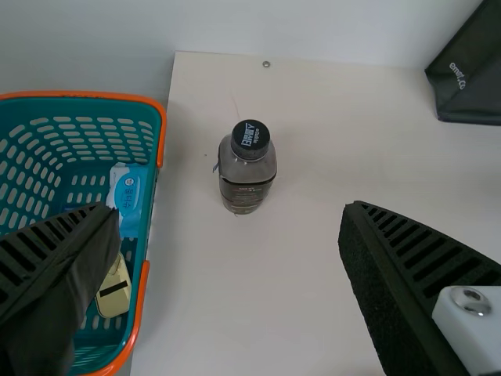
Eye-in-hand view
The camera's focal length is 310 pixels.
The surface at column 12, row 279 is 34.8 cm above the work surface.
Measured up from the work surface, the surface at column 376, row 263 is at 34.7 cm.
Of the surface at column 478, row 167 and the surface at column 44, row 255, the surface at column 44, row 255 is higher.
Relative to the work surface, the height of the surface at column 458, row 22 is 10.3 cm.
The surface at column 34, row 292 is 35.1 cm above the work surface.
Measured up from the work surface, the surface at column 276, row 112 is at 0.0 cm.
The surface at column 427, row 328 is 36.2 cm above the work surface.
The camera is 43.0 cm above the work surface.
